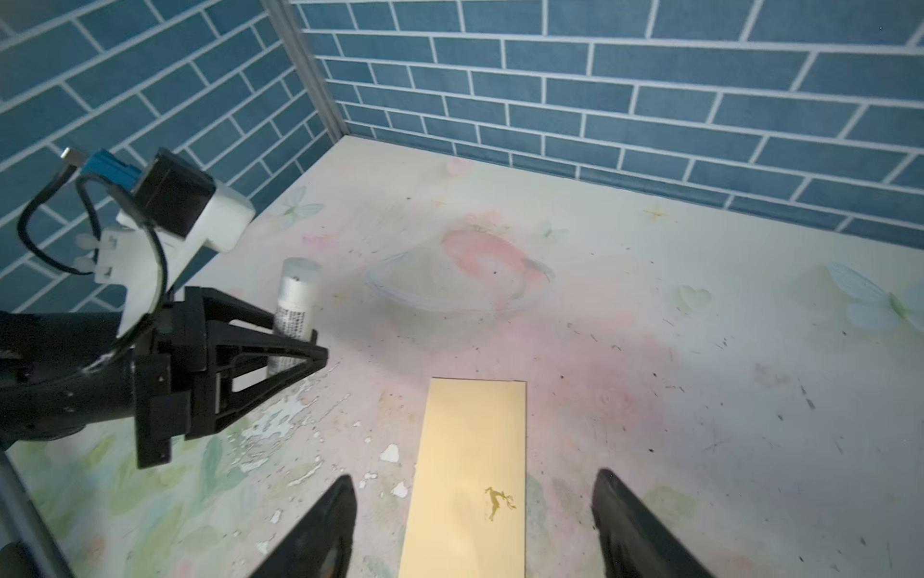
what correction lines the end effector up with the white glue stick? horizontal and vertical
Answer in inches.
left by 4.4 inches, up by 0.0 inches
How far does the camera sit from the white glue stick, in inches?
8.6 inches
